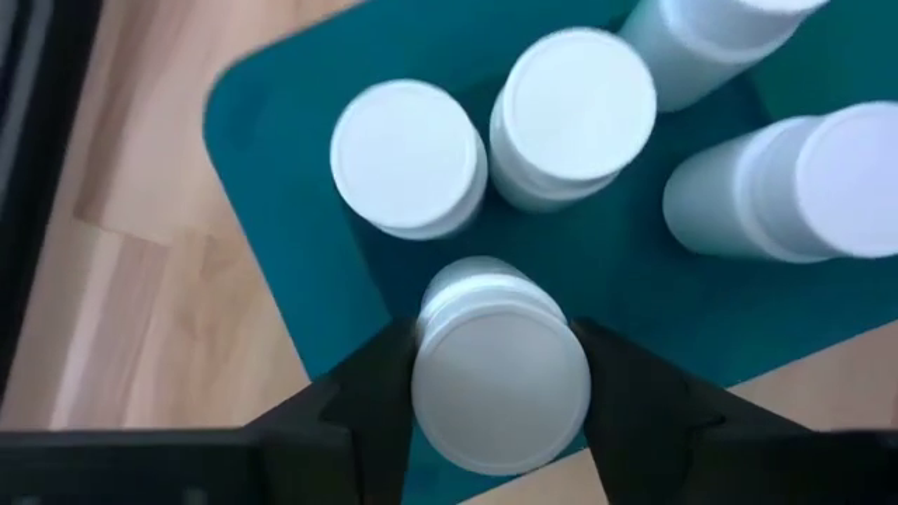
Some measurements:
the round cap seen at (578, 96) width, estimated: 3.5cm
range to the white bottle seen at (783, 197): 10.8cm
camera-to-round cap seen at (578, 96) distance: 10.5cm
